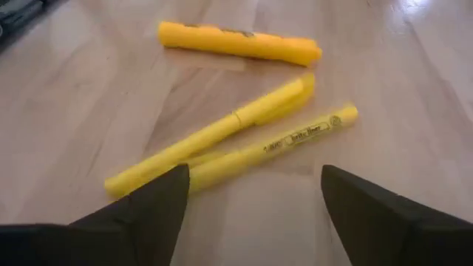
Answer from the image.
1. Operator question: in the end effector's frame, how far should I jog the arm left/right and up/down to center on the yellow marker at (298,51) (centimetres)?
right by 3.1cm / up by 5.2cm
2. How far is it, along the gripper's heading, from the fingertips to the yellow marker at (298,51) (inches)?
approx. 2.7in
